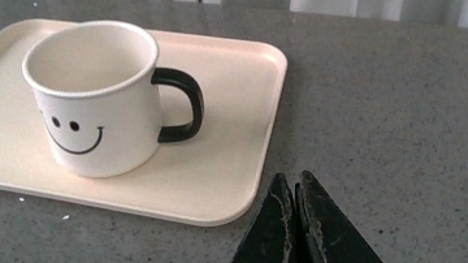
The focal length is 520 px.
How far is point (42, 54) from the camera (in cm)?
38.8
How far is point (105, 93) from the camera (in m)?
0.342
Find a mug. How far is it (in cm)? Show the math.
Location: (92, 74)
Edges: (89, 22), (142, 162)
Apparent span = sqrt((142 - 89)^2 + (162 - 22)^2) = 150 px
Actual span: about 11.7 cm
Depth = focal length * actual span / apparent span = 520 * 11.7 / 150 = 40.6 cm
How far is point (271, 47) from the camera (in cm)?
52.4
